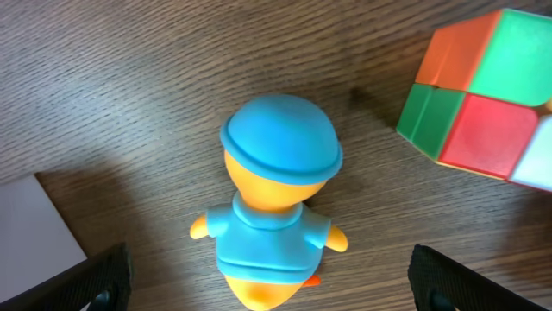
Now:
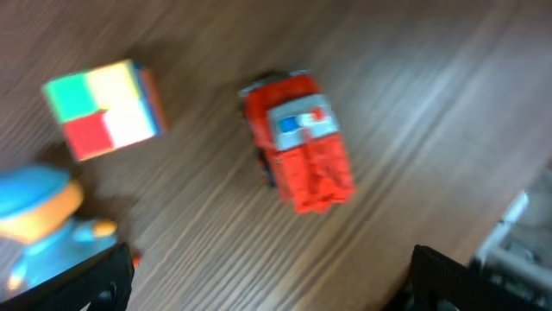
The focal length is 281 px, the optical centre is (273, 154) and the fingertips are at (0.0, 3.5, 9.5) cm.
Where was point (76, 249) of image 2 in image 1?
[297, 251]
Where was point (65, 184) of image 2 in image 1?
[333, 174]
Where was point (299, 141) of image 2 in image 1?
out of view
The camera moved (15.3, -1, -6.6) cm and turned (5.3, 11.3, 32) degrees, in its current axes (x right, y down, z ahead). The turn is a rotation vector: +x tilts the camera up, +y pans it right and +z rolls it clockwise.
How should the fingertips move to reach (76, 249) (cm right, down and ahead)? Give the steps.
In image 1: (297, 251)
Lens distortion: small
Without the rotation = (297, 251) rotated by (-5.3, -11.3, -32) degrees = (300, 265)
Shift in x = 300 - 76 = 224 px
Pixels from centre = 300 - 273 = 27 px
Depth = (focal length × move right - pixels from centre × move ahead) / shift = (281 × 15.3 - 27 × (-6.6)) / 224 = (4299.3 - (-178.2)) / 224 = 4477.5 / 224 = 20.0 cm
Right of the camera ≈ -14.2 cm
Down from the camera ≈ 6.8 cm
From the fingertips = (right, down, depth) - fingertips = (-14.2, 6.8, 20.0) - (0.0, 3.5, 9.5) = (-14.2, 3.3, 10.5) cm
Between the fingers? no
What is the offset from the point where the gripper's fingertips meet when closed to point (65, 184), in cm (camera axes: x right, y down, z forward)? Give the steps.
In image 1: (333, 174)
Lens distortion: small
Without the rotation = (333, 174) rotated by (-5.3, -11.3, -32) degrees = (288, 179)
Shift in x = 288 - 65 = 223 px
Pixels from centre = 288 - 273 = 15 px
Depth = (focal length × move right - pixels from centre × move ahead) / shift = (281 × 15.3 - 15 × (-6.6)) / 223 = (4299.3 - (-99)) / 223 = 4398.3 / 223 = 19.7 cm
Right of the camera ≈ -14.8 cm
Down from the camera ≈ 2.1 cm
From the fingertips = (right, down, depth) - fingertips = (-14.8, 2.1, 19.7) - (0.0, 3.5, 9.5) = (-14.8, -1.4, 10.2) cm
Between the fingers? no
